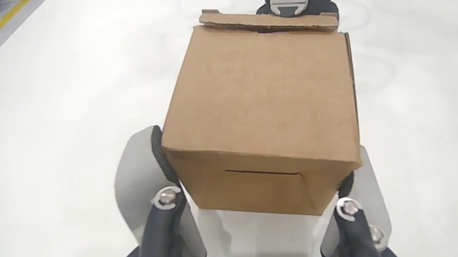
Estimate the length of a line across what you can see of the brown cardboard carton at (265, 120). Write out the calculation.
Physical size ≈ 7.9 cm
Endpoints: (166, 116), (357, 125)
Size in the image = √((357 − 166)² + (125 − 116)²) = 191 px
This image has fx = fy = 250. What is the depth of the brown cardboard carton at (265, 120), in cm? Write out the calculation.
Depth = focal length × physical size / size in the image = 250 × 7.9 / 191 = 10.3 cm
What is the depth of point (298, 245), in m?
0.15
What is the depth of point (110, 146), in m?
0.19
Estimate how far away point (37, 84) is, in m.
0.23
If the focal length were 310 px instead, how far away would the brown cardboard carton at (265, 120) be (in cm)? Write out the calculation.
Depth = focal length × physical size / size in the image = 310 × 7.9 / 191 = 12.8 cm
